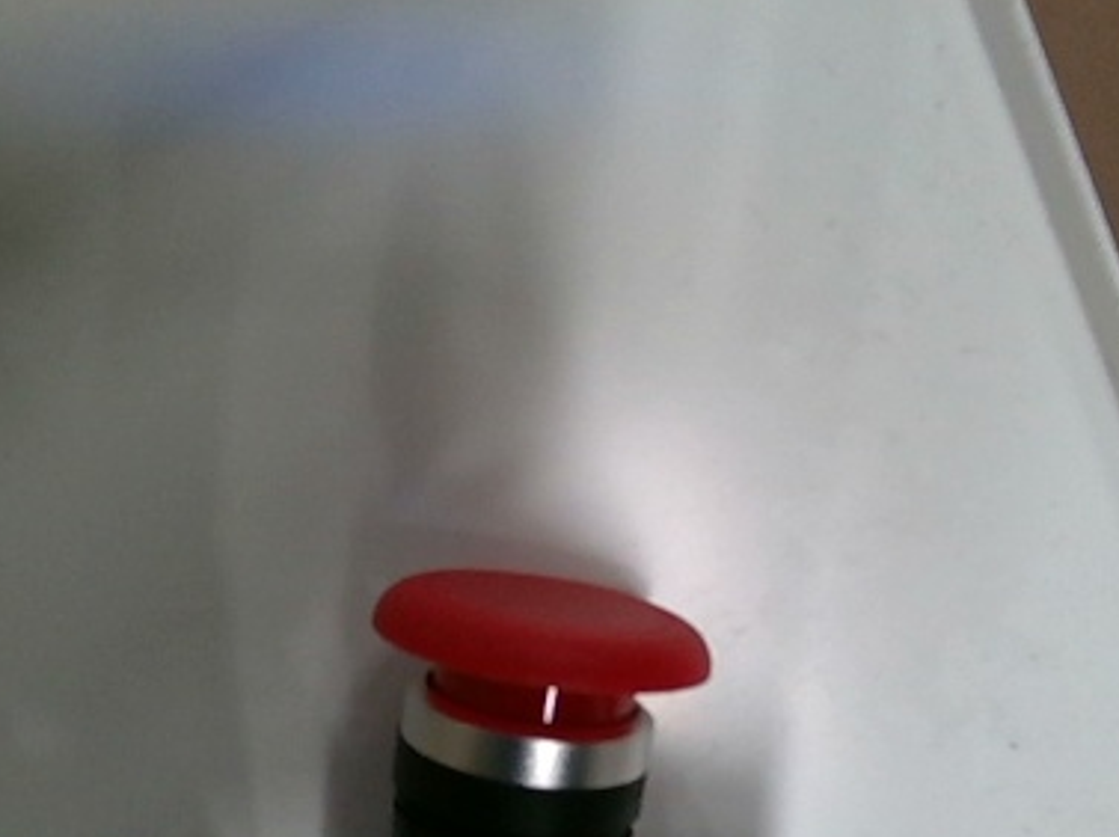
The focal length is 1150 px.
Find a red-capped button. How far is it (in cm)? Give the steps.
Pixel: (553, 657)
Edge pixels: (387, 638), (706, 673)
Size in pixels = √((706 - 387)² + (673 - 638)²) = 321 px
True size ≈ 3.8 cm
Depth = focal length · true size / size in pixels = 1150 · 3.8 / 321 = 13.6 cm
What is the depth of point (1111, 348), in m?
0.154
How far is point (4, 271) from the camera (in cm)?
14.6
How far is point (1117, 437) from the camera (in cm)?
15.6
